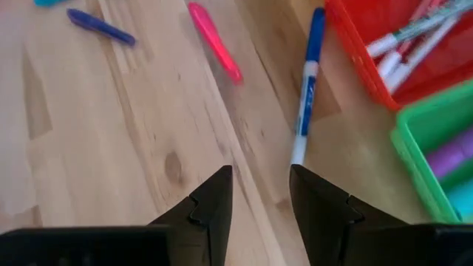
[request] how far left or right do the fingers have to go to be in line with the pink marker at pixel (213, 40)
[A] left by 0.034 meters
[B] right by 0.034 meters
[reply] A
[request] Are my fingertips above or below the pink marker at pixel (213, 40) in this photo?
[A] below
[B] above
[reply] A
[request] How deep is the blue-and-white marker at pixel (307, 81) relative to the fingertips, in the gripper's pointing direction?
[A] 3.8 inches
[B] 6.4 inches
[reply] A
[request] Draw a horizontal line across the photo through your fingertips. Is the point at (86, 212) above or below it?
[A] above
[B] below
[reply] B
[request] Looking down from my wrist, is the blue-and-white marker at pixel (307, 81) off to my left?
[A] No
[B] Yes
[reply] A
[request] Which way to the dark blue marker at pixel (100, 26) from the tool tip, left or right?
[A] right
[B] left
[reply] B
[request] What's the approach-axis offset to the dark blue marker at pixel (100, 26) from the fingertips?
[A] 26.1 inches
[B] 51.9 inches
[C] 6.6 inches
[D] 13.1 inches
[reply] C
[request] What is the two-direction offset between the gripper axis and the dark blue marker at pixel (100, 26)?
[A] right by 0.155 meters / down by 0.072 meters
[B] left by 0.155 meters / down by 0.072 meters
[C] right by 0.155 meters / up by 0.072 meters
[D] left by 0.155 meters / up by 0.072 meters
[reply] D
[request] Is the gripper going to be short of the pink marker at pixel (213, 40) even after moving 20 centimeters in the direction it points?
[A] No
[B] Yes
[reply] A
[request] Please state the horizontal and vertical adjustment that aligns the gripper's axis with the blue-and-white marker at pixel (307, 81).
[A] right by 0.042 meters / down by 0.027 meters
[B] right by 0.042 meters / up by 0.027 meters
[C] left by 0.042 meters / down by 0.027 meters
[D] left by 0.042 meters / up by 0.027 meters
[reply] B
